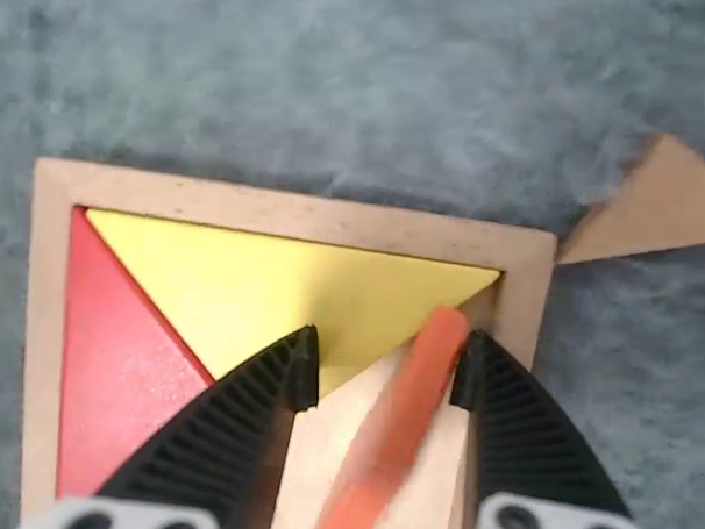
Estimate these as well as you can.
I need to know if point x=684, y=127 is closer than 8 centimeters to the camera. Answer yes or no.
no

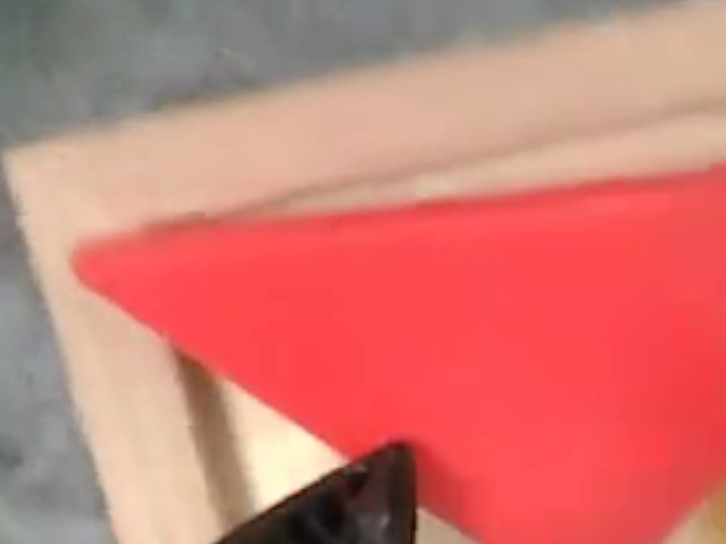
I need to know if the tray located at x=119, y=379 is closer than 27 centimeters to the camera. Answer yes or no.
yes

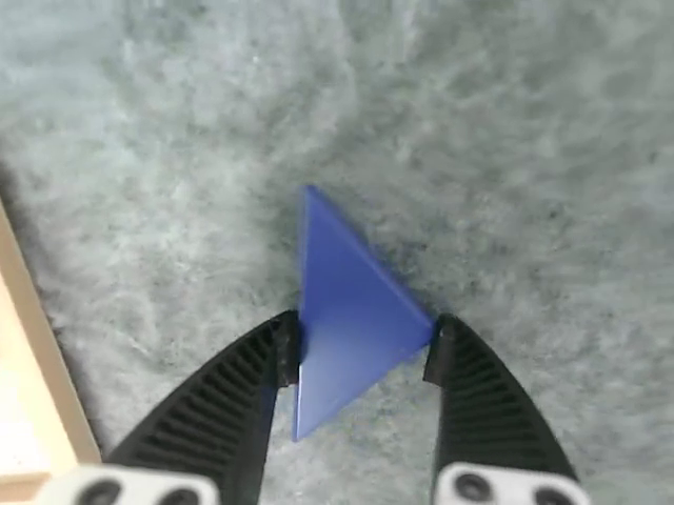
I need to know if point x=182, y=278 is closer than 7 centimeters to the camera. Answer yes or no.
no

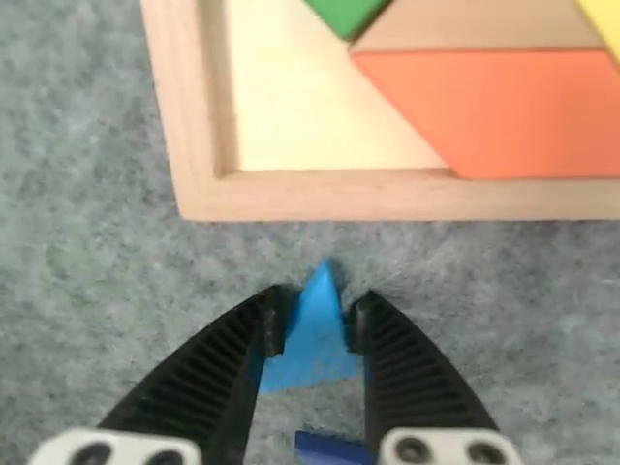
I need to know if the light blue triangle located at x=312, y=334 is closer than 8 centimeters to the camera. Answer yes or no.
no

